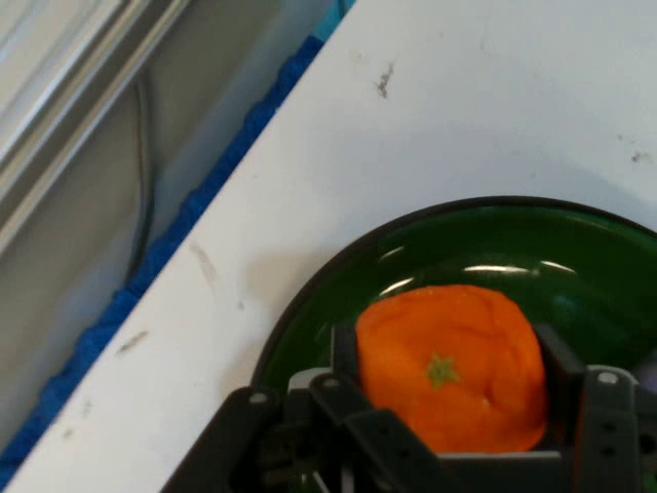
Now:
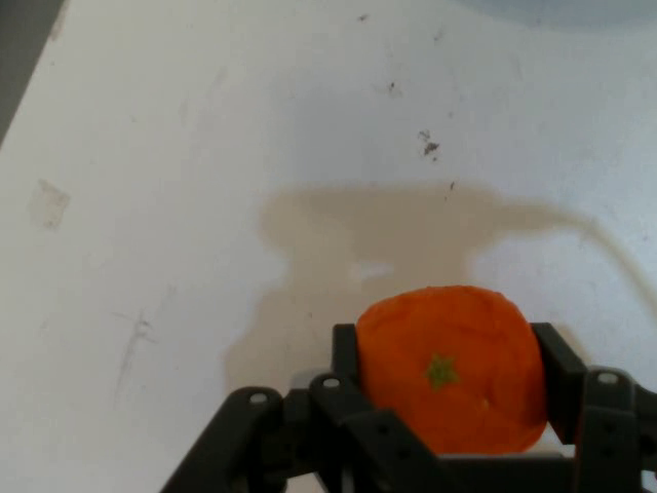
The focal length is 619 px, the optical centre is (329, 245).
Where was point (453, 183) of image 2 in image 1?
out of view
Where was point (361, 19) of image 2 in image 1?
out of view
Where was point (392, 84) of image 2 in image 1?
out of view
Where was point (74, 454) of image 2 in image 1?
out of view
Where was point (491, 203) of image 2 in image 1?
out of view
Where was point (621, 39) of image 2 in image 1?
out of view
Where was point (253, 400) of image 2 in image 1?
on the gripper
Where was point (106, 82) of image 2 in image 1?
out of view
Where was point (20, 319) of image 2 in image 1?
out of view
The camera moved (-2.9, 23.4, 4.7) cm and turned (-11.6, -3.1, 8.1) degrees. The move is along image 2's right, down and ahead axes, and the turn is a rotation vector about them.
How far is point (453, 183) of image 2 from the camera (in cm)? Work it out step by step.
Match in image 1: out of view, so can't triangulate
Depth by eye: about 24.4 cm
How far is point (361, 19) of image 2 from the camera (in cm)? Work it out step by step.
Match in image 1: out of view, so can't triangulate
Depth by eye: about 25.4 cm
